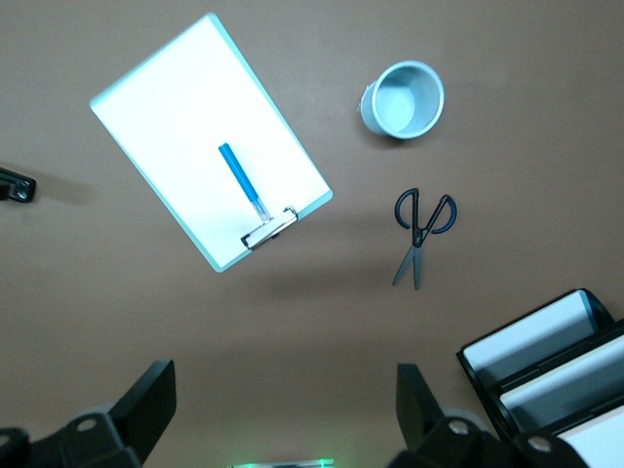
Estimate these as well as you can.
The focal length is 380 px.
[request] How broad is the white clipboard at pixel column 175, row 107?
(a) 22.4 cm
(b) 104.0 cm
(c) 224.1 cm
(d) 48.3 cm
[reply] a
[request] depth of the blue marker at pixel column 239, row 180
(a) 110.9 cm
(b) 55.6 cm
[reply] b
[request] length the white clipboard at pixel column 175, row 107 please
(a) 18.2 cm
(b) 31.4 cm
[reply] b
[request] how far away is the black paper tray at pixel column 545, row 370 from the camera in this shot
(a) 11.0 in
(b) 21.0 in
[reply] b
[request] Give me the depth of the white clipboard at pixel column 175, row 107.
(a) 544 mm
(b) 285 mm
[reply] a
